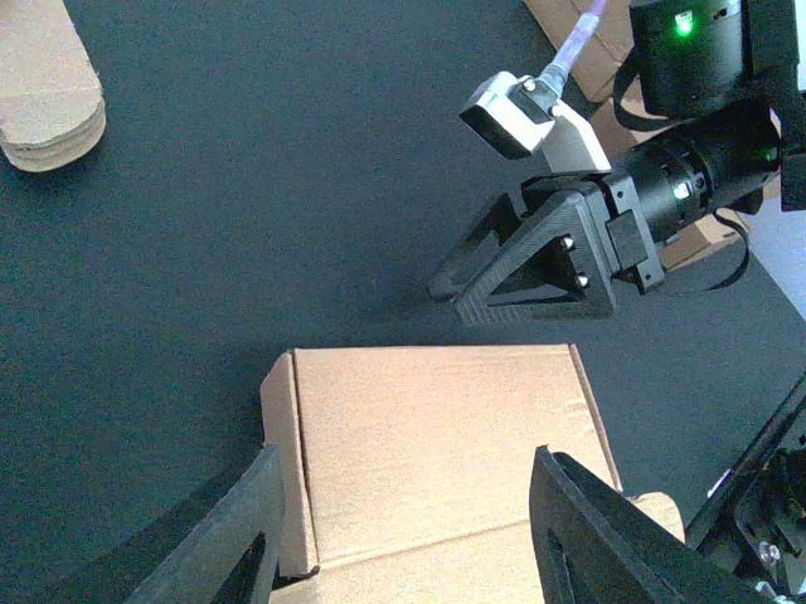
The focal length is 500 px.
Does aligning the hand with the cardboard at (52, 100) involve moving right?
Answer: no
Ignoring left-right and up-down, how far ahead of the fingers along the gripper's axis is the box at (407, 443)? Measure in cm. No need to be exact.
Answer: 11cm
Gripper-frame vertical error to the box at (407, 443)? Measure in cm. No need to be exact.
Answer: down by 8cm
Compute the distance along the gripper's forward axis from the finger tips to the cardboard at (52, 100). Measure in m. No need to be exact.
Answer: 0.21m
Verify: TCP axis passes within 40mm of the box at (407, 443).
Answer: no
